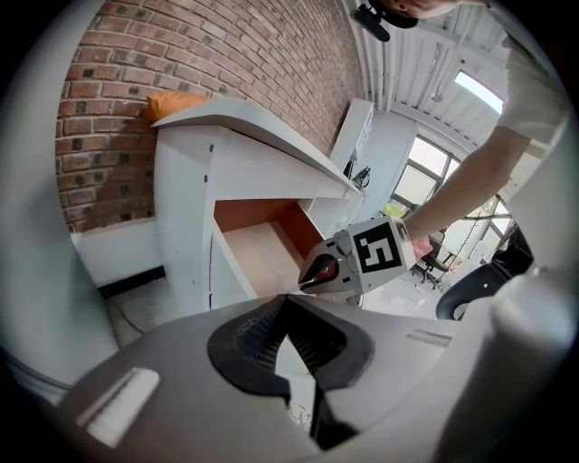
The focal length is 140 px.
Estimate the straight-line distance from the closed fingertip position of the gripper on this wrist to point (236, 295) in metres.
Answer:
0.10

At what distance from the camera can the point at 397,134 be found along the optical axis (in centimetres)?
195.7

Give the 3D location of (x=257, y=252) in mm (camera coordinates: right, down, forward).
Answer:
(-71, 55, 332)

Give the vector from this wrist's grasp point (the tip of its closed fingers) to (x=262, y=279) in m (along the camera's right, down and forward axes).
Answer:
(-0.060, 0.059, 0.188)

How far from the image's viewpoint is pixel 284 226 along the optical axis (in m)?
0.46

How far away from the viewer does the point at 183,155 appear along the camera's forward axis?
0.15 m

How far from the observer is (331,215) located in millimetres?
876

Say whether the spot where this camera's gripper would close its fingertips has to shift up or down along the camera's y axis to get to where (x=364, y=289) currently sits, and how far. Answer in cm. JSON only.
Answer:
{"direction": "down", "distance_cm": 2.5}

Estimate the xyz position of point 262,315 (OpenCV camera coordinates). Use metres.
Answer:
(-0.014, 0.053, 0.076)

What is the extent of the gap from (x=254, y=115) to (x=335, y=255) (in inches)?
8.56

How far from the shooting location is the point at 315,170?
0.30m

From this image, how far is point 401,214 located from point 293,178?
3.51 m

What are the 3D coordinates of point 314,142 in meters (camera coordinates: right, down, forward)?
(0.299, -0.925, 1.267)

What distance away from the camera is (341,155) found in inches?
60.84

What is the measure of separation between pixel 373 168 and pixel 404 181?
2.880 ft

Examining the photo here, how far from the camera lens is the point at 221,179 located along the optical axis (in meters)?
0.14

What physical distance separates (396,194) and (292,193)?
3.41 m

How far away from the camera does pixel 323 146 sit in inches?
58.06

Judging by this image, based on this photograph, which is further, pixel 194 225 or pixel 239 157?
pixel 194 225

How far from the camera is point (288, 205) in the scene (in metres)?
0.41

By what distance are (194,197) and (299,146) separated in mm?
137

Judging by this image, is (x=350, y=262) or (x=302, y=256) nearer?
(x=350, y=262)

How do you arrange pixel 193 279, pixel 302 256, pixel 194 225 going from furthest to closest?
pixel 302 256, pixel 193 279, pixel 194 225

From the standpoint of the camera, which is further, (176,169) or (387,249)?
(176,169)

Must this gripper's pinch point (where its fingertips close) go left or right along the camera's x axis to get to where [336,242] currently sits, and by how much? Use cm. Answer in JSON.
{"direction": "right", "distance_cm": 7.5}

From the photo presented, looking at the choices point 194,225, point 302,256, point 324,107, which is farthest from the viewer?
point 324,107

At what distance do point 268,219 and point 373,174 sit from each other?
9.565 ft
